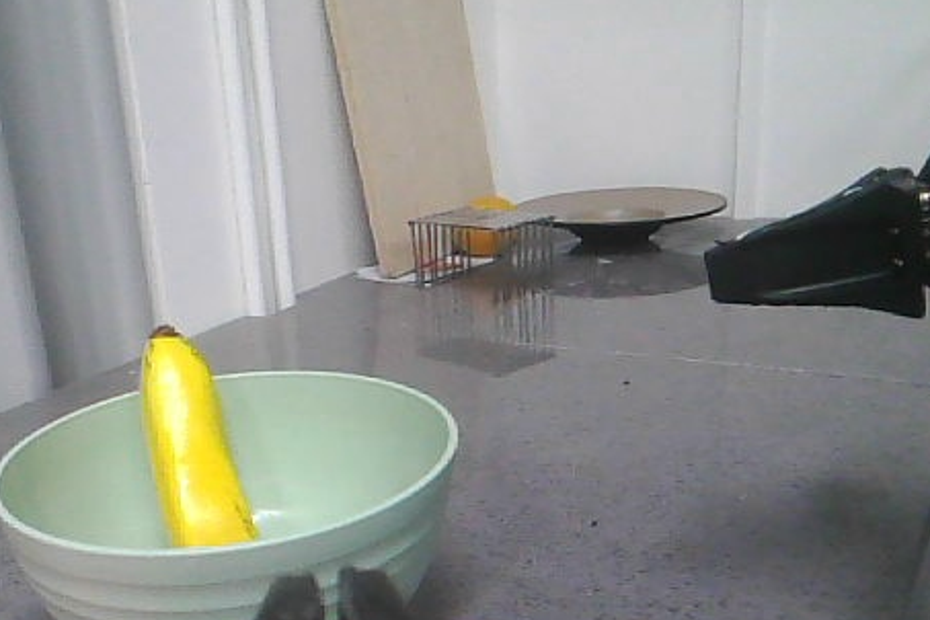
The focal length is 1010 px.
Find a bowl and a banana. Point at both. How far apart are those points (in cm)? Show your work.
Bowl: at (345, 456), depth ~ 51.9 cm
Banana: at (204, 499), depth ~ 46.5 cm
Offset in the image plane ~ 6.9 cm
Depth offset = 51.9 - 46.5 = 5.4 cm
Distance = sqrt(offset in the image plane**2 + depth offset**2) = sqrt(6.9**2 + 5.4**2) = 8.8 cm
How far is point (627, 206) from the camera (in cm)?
123.3
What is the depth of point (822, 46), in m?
1.094
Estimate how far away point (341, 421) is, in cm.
52.2
